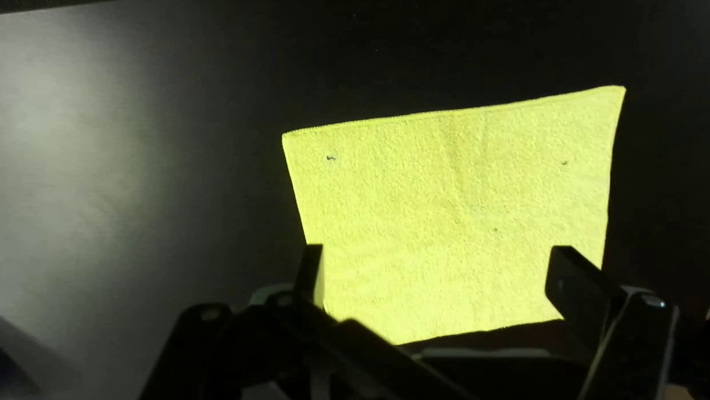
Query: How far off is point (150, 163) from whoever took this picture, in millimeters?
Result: 432 mm, roughly.
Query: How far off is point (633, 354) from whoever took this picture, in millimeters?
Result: 86 mm, roughly.
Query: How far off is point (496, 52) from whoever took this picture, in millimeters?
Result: 397 mm, roughly.
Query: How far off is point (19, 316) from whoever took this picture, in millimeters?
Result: 510 mm, roughly.
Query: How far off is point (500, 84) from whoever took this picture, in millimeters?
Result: 412 mm, roughly.
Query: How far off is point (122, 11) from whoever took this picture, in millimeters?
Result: 364 mm, roughly.
